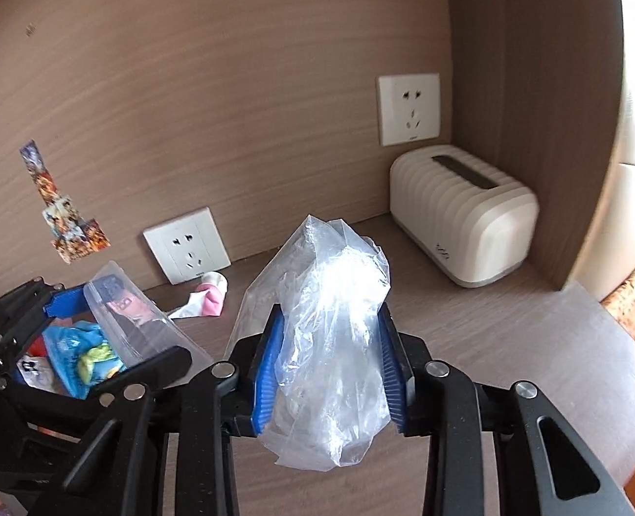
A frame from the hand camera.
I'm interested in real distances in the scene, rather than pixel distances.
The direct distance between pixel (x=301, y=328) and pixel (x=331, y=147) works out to 10.5 inches.
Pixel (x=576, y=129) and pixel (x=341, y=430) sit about 11.4 inches from each other.
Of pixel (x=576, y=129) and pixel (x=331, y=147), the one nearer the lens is pixel (x=576, y=129).
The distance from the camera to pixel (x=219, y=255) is 13.9 inches.
